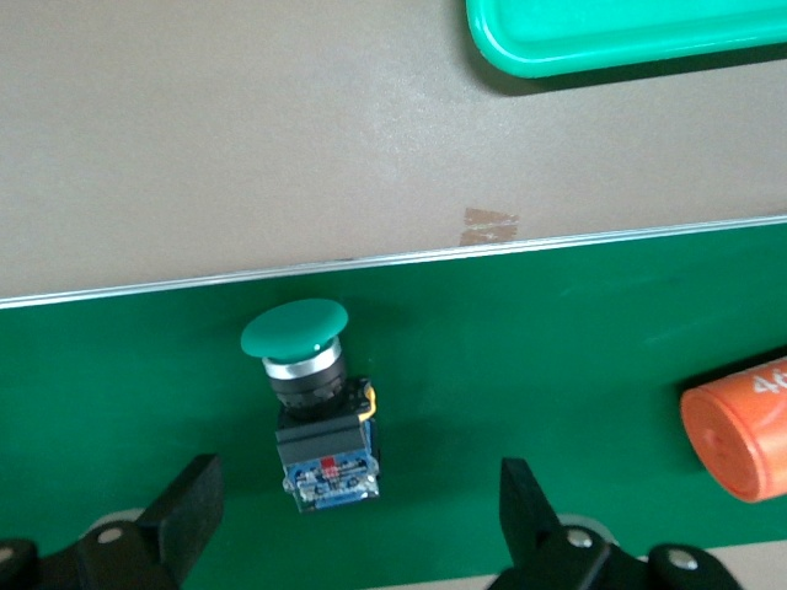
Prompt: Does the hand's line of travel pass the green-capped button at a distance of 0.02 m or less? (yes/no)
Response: no

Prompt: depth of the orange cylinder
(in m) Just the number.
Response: 0.18

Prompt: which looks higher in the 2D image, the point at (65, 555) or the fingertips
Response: the fingertips

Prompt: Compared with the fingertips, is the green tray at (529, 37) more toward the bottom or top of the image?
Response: top

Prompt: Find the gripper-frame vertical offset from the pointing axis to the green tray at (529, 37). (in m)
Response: up by 0.18

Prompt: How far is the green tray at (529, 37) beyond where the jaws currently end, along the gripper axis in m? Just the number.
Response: 0.09

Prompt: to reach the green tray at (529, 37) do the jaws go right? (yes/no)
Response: yes

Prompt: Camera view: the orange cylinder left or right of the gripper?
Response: right

